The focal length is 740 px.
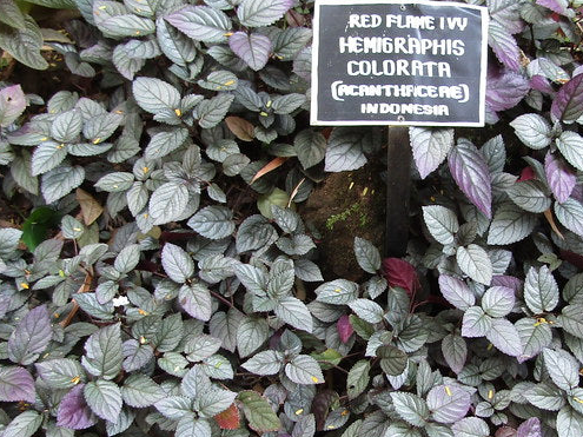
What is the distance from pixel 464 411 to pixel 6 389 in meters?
1.21

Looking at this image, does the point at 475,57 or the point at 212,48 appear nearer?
the point at 475,57

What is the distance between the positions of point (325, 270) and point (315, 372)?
43 centimetres

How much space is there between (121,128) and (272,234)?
593mm

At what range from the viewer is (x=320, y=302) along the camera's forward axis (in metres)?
2.24

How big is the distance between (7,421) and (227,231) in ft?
2.58

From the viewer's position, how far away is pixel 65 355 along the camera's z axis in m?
2.19

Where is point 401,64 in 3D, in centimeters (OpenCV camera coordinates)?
(29, -40, 195)

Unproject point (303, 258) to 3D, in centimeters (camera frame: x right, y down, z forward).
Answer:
(4, 13, 232)

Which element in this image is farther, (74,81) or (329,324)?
(74,81)

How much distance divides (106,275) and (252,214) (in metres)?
0.46

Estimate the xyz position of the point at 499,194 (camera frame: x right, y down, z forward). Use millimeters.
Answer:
(600, -69, 2095)

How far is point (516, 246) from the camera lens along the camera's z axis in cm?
224

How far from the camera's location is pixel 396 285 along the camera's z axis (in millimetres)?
2162

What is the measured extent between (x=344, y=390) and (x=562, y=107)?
1050 millimetres

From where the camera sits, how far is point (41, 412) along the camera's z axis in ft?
6.91

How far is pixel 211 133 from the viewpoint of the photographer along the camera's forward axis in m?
2.33

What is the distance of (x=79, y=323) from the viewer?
2208mm

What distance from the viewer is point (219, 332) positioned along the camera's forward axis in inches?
86.5

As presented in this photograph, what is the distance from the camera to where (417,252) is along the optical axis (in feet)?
7.40
